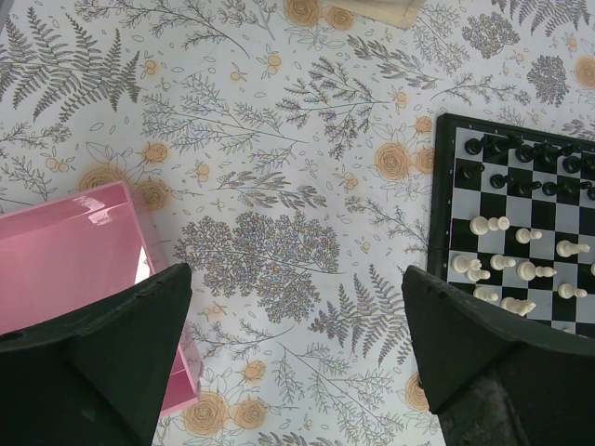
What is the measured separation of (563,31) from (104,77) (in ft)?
1.700

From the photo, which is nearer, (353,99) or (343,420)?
(343,420)

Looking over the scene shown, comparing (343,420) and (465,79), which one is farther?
(465,79)

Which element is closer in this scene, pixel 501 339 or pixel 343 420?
pixel 501 339

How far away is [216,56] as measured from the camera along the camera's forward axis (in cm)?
34.8

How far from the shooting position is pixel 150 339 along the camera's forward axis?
0.110 m

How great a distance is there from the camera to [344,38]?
37.5cm

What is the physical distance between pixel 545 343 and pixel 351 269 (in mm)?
293

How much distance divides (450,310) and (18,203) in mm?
353

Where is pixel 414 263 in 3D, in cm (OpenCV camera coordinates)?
(11.9, 3.8, 37.4)

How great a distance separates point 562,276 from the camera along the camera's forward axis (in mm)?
389

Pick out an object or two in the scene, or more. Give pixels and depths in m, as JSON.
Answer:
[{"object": "pink box", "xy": [74, 264], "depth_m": 0.310}, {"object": "flowered tablecloth", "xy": [278, 177], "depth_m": 0.352}, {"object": "board", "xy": [444, 200], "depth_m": 0.369}]

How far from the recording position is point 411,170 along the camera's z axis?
380 millimetres

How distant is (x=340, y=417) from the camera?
1.142 feet

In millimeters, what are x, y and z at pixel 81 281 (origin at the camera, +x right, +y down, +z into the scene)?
(-188, 47, 310)

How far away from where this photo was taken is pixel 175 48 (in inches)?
13.42

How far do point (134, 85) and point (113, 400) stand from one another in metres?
0.316

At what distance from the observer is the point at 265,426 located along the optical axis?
1.094ft
